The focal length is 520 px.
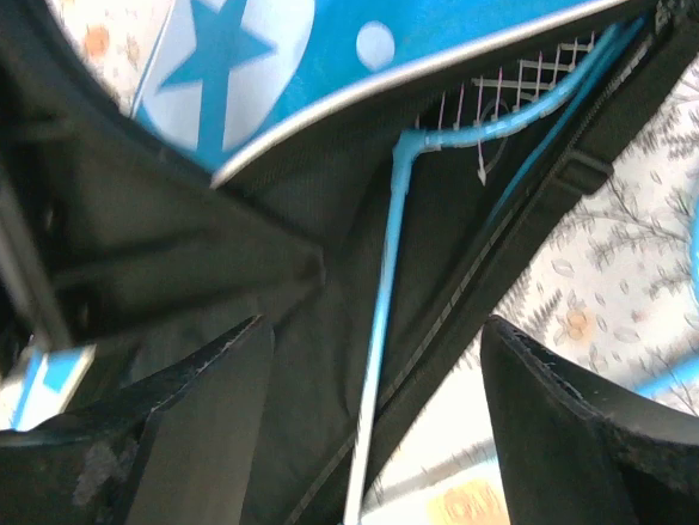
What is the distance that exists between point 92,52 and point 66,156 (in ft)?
0.785

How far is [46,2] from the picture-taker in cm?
14.8

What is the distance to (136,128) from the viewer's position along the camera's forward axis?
5.96 inches

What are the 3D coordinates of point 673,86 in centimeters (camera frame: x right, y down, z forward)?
(15.1, -8.2, 23.1)

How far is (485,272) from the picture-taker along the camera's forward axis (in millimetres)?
266

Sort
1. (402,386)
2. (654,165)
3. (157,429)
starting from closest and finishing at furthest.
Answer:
(157,429) → (654,165) → (402,386)

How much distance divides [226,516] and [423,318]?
0.183 metres

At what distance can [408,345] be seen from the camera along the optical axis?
28.3 centimetres

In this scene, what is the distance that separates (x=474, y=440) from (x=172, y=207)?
205 mm

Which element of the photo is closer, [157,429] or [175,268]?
[157,429]

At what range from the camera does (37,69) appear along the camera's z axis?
122 millimetres

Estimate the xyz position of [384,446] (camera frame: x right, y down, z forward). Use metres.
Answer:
(0.020, 0.105, 0.294)

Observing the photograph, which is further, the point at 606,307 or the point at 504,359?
the point at 606,307

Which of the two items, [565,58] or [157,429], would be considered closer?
[157,429]

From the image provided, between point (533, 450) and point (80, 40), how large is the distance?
36.5 centimetres

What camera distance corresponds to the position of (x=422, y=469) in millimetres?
288

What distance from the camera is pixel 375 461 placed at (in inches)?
11.69

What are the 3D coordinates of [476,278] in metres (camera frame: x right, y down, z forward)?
(0.067, 0.008, 0.268)

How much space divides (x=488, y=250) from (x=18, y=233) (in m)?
0.203

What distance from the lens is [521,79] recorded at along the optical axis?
0.828ft

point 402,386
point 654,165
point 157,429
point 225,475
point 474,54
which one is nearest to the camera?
point 157,429

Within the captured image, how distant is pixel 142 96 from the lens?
0.291 metres

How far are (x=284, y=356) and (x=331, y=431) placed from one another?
0.167 ft
